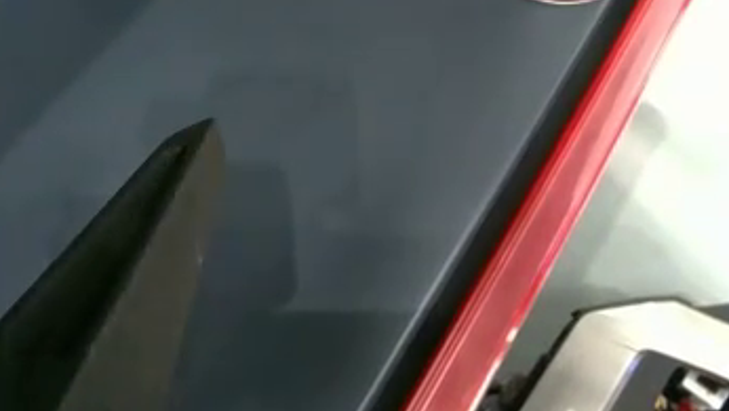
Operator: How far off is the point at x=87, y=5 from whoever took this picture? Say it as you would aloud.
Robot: twenty-five centimetres
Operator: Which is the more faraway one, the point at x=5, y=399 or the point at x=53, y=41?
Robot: the point at x=53, y=41
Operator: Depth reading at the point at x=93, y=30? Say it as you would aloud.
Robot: twenty-five centimetres
